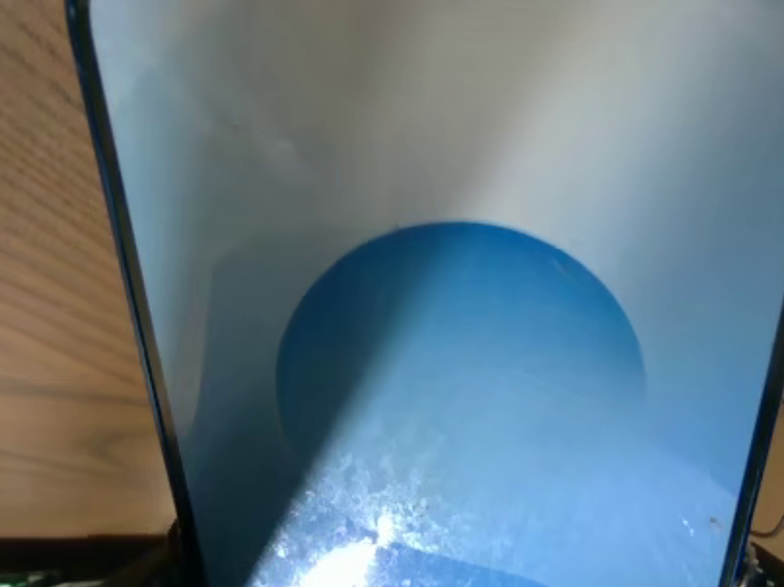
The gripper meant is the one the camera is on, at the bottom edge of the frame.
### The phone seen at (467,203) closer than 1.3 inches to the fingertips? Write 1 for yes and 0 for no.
0

